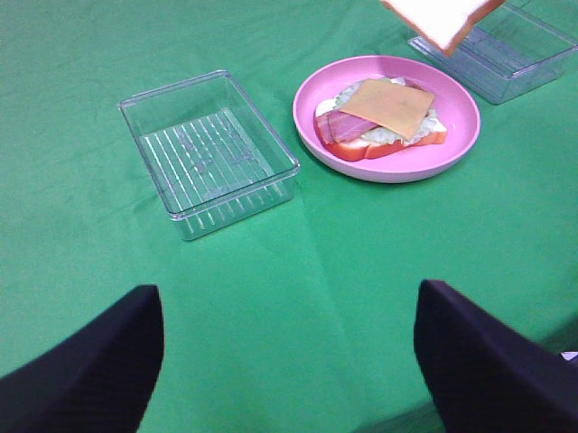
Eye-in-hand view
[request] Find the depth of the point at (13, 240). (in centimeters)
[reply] 43.9 centimeters
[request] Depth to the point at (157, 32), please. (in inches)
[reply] 27.1 inches
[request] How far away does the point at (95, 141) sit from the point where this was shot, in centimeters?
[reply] 53.0 centimeters
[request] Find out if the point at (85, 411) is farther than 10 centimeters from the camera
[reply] No
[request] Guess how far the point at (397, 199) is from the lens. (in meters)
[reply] 0.465 meters
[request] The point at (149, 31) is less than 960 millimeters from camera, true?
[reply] Yes
